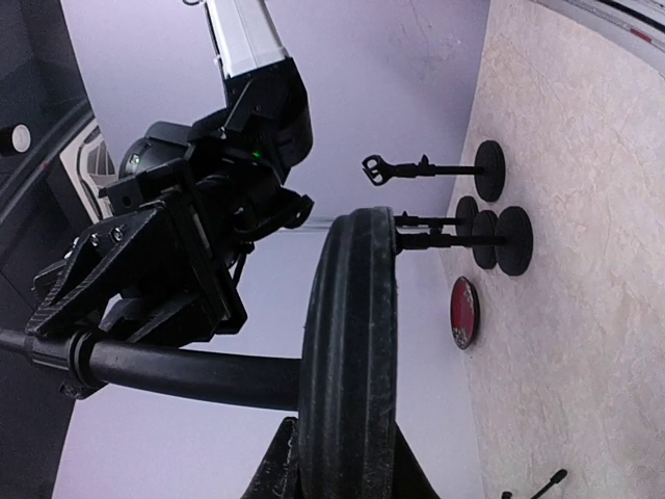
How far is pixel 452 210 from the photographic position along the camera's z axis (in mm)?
880

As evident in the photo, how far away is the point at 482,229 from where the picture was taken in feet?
2.148

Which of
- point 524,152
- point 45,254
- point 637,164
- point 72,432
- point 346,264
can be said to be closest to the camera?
point 346,264

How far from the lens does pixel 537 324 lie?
0.467 m

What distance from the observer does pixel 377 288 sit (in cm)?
7.0

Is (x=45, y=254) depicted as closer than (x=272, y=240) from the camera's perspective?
No

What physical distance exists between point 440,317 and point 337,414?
85.9cm

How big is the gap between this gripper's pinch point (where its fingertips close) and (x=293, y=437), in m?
0.019

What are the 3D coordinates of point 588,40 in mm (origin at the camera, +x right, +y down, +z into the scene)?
(292, -240, 300)

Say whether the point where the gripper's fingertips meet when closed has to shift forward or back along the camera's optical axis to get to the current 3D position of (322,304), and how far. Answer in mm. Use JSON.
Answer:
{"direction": "back", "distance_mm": 24}

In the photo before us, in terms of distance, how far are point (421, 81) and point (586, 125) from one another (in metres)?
0.479

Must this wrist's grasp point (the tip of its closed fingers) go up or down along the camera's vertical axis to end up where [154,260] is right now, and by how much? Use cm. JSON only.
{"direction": "up", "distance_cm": 4.6}

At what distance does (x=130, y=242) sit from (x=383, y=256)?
0.123 metres

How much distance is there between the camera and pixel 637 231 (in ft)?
0.883

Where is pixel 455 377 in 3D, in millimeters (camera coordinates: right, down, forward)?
(271, 284, 753)

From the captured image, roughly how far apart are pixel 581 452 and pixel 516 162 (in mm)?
436

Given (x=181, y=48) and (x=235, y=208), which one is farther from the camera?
(x=181, y=48)

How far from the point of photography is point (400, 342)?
2.696ft

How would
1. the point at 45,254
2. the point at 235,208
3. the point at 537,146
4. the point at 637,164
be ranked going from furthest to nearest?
the point at 45,254
the point at 537,146
the point at 637,164
the point at 235,208

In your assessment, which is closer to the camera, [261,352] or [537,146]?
[537,146]

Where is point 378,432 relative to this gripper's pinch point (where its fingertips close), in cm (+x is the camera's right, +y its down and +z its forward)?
(0.6, -2.0, -3.9)

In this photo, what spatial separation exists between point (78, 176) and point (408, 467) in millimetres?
1690

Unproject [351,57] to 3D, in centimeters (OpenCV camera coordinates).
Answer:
(3.9, -40.8, 70.7)

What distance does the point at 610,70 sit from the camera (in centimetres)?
27.7

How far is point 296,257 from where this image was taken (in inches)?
39.40

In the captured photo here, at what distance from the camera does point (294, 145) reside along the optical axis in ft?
0.983

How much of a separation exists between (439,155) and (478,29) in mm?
344
